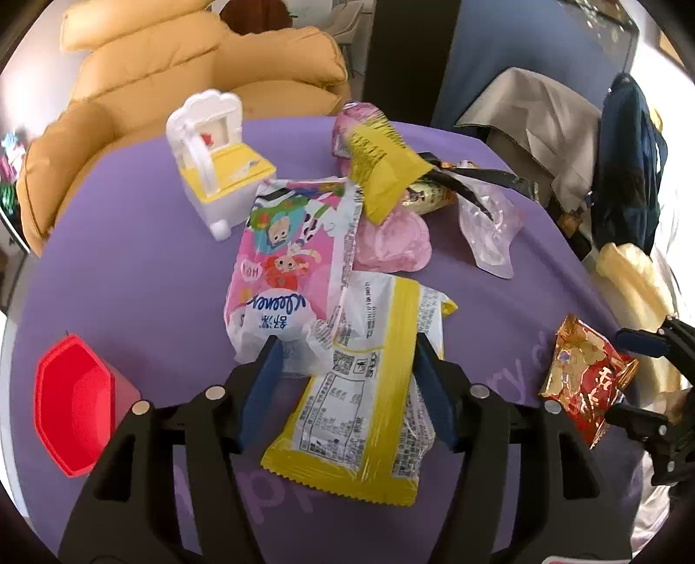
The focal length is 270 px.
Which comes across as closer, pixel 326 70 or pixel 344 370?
pixel 344 370

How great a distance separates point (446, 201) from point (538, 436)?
162 millimetres

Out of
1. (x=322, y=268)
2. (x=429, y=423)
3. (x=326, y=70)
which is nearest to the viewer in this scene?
(x=429, y=423)

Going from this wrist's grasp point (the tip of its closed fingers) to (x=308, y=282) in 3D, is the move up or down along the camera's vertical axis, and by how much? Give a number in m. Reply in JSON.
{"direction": "up", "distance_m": 0.032}

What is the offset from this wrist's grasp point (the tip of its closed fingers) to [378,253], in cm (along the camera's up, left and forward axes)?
(4.8, -1.9, 2.1)

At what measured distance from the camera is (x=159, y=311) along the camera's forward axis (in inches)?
4.91

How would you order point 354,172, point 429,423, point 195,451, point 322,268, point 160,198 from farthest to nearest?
point 160,198, point 354,172, point 322,268, point 429,423, point 195,451

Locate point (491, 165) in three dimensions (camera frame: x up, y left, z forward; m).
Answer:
(0.138, -0.183, 0.275)

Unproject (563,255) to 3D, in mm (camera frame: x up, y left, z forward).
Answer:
(21, -220, 201)

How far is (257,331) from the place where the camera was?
109mm

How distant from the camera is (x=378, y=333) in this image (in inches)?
4.41

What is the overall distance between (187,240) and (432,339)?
15.9cm

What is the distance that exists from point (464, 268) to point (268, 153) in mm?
192

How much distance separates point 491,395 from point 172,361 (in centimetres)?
14.1

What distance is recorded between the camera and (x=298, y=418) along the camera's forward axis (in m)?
0.10

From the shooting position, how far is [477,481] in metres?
0.04

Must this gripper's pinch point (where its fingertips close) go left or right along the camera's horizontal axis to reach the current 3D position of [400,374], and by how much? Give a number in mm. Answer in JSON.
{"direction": "right", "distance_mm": 23}

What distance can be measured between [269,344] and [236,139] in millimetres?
157

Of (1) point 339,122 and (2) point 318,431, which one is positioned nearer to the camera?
(2) point 318,431

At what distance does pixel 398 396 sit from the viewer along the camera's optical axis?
9.6 cm

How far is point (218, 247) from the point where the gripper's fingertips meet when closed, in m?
0.10

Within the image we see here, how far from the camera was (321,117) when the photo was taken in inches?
10.64

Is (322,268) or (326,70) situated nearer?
(322,268)

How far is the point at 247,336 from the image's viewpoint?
10.9cm

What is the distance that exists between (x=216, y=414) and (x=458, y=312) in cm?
13.8

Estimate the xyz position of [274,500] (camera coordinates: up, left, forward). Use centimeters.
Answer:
(-9.8, 3.1, 8.3)

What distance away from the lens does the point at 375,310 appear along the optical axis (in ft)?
0.39
